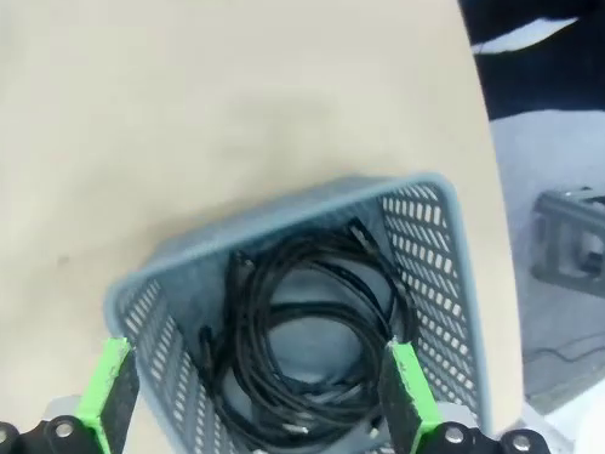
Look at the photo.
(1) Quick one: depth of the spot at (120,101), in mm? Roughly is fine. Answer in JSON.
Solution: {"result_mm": 326}
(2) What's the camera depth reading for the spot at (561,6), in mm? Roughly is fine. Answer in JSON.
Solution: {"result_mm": 597}
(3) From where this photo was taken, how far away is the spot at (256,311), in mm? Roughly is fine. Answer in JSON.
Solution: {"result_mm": 349}
